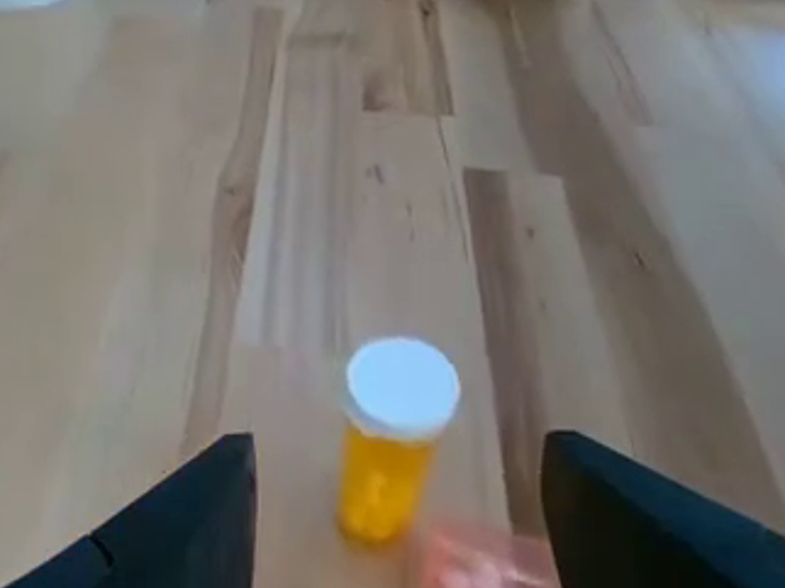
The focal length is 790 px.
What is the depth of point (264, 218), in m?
0.311
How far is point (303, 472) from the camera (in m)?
0.233
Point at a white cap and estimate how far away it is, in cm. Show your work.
Location: (401, 376)
Edge pixels: (347, 387), (459, 387)
Size in pixels = 459 - 347 = 112 px
True size ≈ 2.6 cm
Distance from the camera = focal length × true size / size in pixels = 790 × 2.6 / 112 = 18.3 cm
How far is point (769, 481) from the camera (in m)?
0.245
